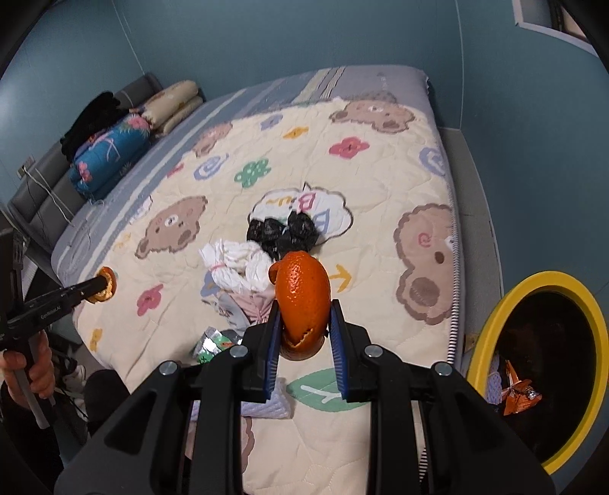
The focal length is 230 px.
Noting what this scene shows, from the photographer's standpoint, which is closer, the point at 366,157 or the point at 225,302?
the point at 225,302

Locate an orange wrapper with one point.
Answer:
(517,392)

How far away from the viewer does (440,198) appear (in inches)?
12.99

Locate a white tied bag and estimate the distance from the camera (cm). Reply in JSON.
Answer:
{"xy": [236, 266], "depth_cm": 34.4}

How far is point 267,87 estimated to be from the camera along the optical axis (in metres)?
1.287

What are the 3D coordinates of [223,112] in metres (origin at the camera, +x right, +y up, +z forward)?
(-0.492, 0.797, 1.168)

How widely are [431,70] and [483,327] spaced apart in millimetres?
1593

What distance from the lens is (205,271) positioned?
39.0cm

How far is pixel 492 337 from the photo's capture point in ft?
0.555

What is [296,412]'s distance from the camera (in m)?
0.205

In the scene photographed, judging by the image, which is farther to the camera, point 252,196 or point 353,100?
point 353,100

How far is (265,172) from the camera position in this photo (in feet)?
1.653

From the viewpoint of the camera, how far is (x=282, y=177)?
47.5cm

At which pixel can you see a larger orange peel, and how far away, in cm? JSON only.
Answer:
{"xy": [302, 291], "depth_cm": 10.4}

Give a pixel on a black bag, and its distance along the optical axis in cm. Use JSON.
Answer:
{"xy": [283, 230], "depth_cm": 35.0}

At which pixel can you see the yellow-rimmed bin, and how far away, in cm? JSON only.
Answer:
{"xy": [491, 327], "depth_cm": 17.6}

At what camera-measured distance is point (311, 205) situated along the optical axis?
39.4 cm

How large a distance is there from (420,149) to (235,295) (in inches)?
17.21

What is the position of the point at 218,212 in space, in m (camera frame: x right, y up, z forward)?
(-0.188, 0.073, 0.474)

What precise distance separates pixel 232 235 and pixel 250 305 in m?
0.174

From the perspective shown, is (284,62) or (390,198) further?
(284,62)

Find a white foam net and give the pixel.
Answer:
[266, 403]

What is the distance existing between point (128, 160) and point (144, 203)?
0.939 meters
